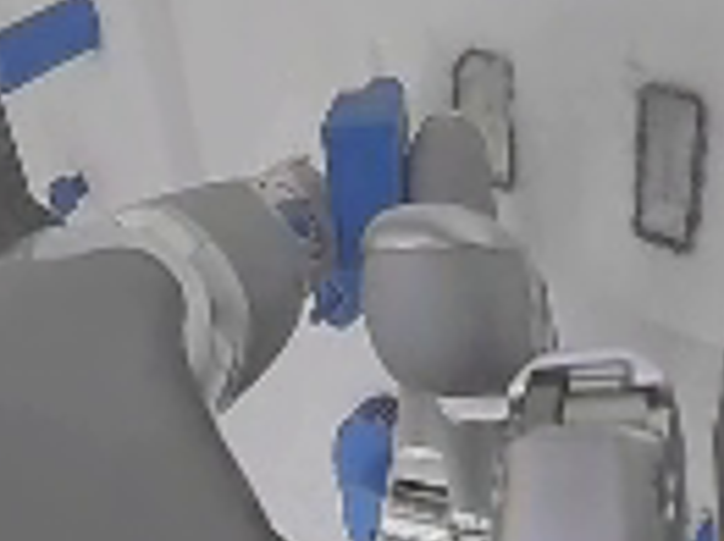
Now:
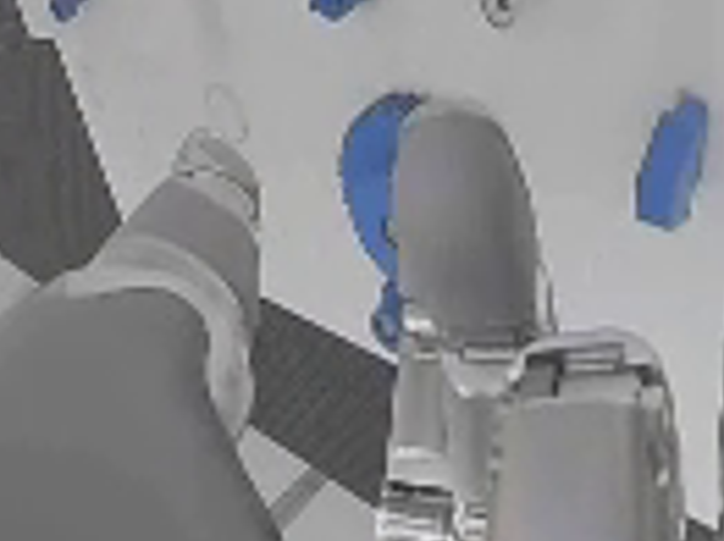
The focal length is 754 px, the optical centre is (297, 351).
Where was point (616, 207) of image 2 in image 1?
out of view
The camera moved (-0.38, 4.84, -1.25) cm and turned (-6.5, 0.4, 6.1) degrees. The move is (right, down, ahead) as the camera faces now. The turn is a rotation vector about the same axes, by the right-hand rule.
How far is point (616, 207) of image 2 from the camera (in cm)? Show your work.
In image 1: out of view, so can't triangulate
Estimated depth: about 18.0 cm
